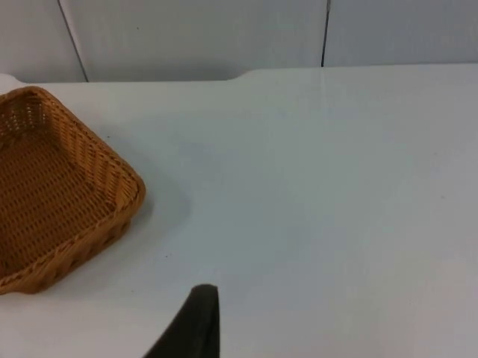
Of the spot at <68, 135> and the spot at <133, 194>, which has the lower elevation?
spot at <68, 135>

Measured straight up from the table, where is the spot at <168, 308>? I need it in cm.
0.0

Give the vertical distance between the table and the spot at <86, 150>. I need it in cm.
4.8

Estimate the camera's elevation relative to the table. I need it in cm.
44.1

